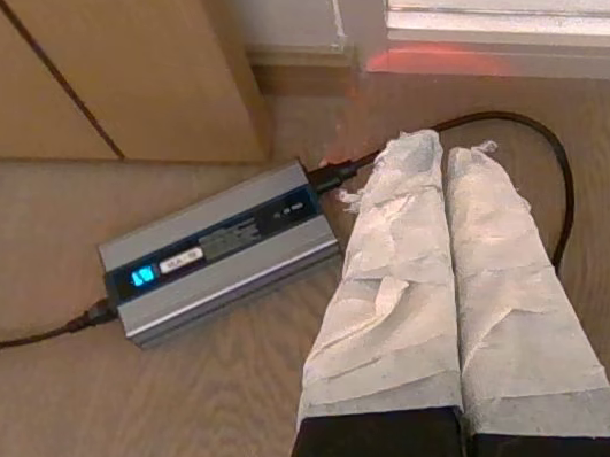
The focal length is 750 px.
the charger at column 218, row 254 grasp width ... 10.9 cm
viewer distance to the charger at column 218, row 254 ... 74.9 cm
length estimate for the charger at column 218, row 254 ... 22.8 cm
